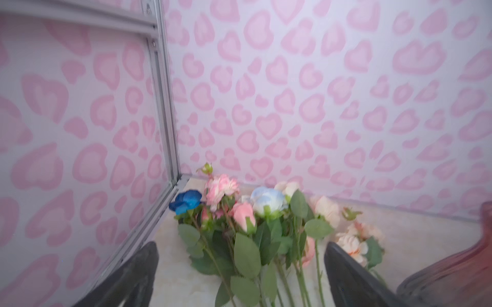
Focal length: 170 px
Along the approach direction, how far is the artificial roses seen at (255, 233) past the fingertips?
Approx. 0.180 m.
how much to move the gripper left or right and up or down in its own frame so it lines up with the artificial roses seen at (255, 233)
The gripper should go 0.035 m to the right and 0.203 m down.
